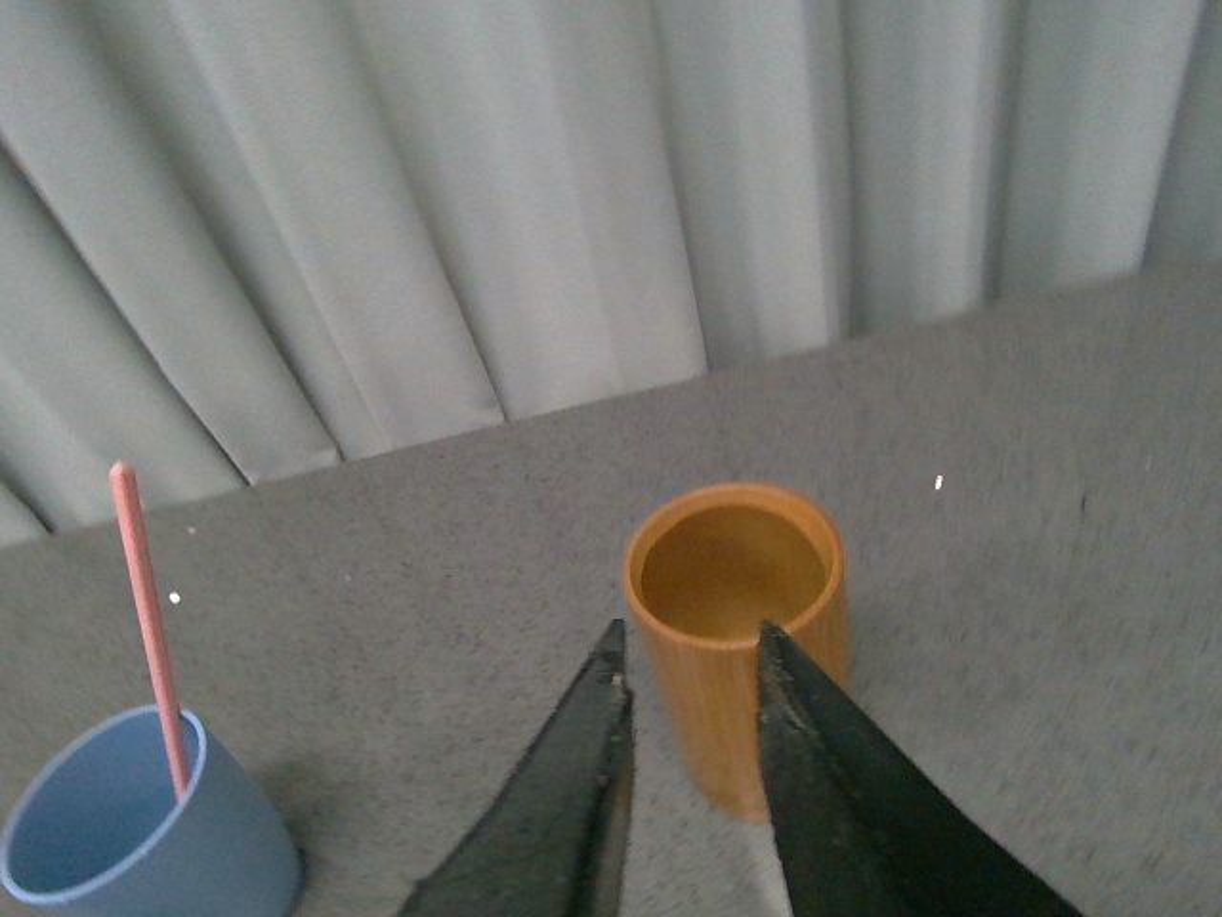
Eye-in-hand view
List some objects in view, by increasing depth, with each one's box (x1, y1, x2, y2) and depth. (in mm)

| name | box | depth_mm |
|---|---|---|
| pink stick | [109, 462, 189, 799] | 286 |
| blue cup | [0, 707, 300, 917] | 322 |
| orange cup | [622, 483, 850, 821] | 334 |
| gray curtain | [0, 0, 1222, 543] | 529 |

